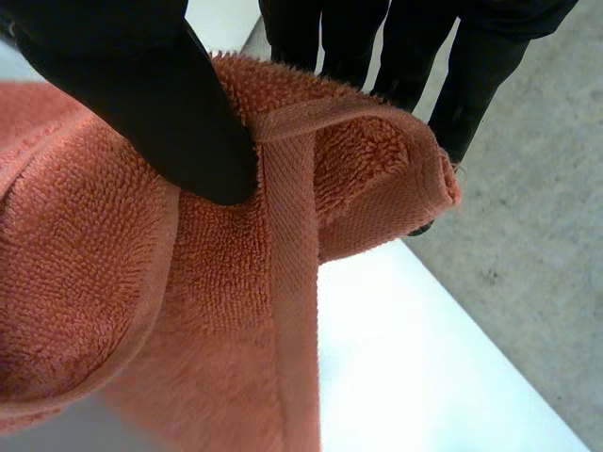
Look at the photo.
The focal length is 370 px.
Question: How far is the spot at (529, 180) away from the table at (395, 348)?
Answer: 36.0 centimeters.

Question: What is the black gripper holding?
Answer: The black gripper fingers are holding part of a reddish-orange towel.

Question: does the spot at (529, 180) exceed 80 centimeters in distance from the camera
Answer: Nope.

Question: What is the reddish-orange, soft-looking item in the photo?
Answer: A terry cloth towel

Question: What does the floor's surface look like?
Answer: The floor is grey with a mottled, speckled look.

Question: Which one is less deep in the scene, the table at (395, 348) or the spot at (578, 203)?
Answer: The table at (395, 348).

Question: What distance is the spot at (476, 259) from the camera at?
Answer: 61.4 centimeters.

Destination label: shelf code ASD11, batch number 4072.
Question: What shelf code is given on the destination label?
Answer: The shelf code is ASD11.

